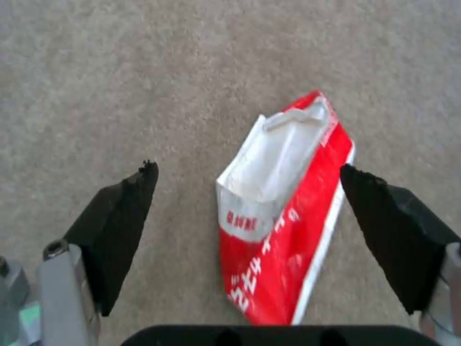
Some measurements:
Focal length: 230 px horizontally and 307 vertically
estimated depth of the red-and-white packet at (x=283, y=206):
7 in.
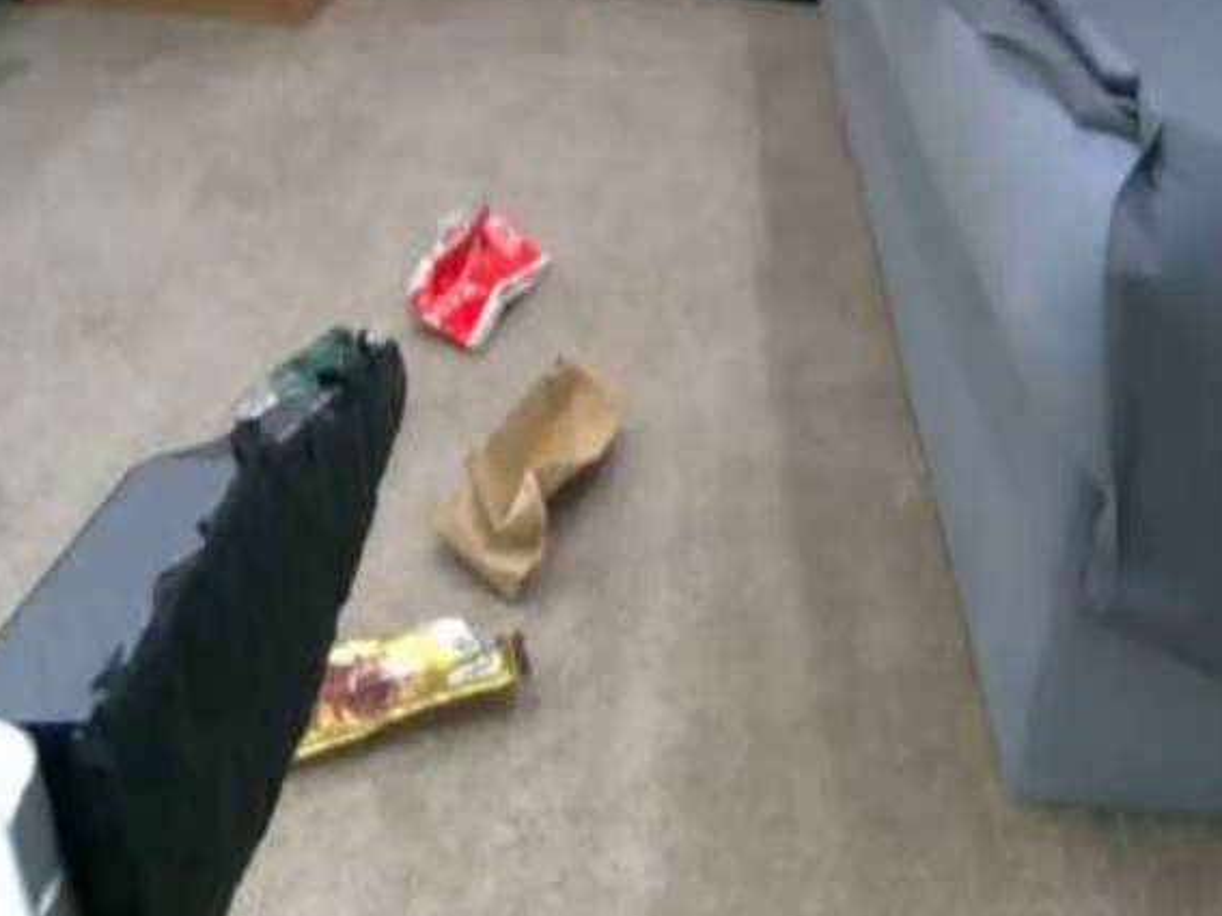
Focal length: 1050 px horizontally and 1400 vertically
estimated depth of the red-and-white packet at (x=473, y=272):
38 in.
